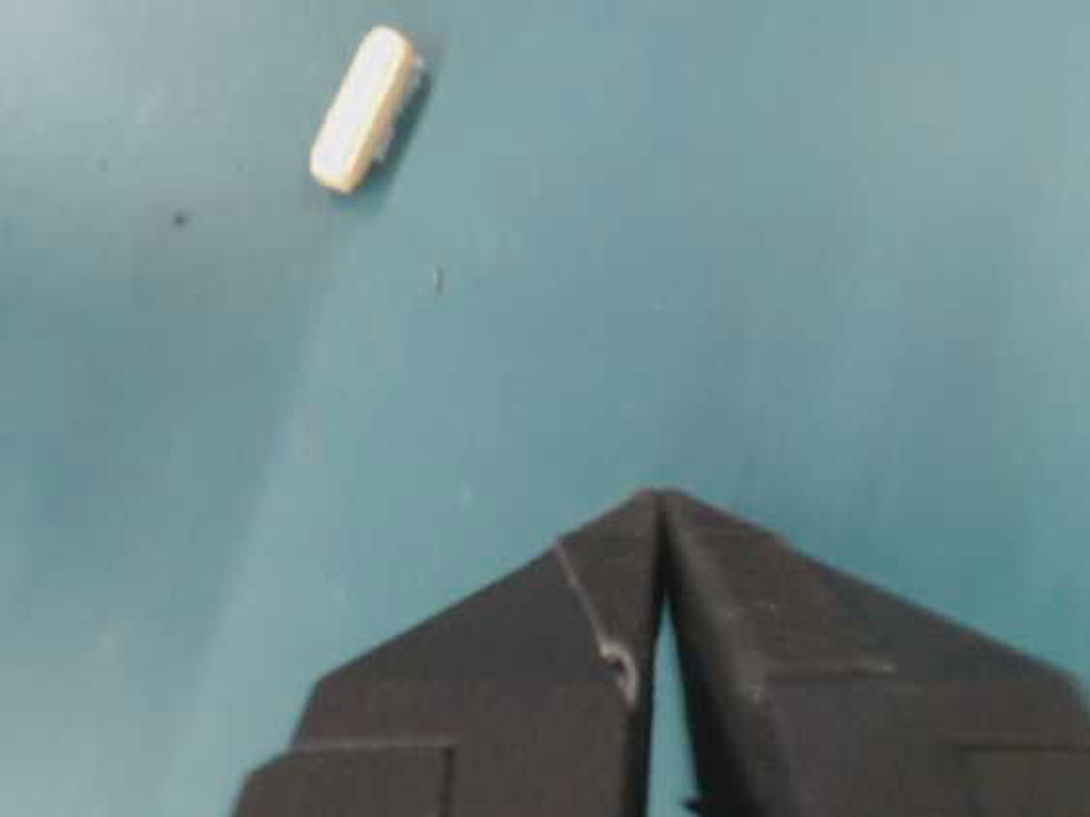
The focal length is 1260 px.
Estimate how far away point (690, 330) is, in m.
0.194
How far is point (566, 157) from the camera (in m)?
0.197
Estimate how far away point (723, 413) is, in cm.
19.2
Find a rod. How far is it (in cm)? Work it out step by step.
Pixel: (364, 109)
Endpoints: (333, 95), (396, 127)
Apparent size = √((396 − 333)² + (127 − 95)²) = 71 px
True size ≈ 1.0 cm
Depth = focal length × true size ÷ apparent size = 1260 × 1.0 ÷ 71 = 17.7 cm
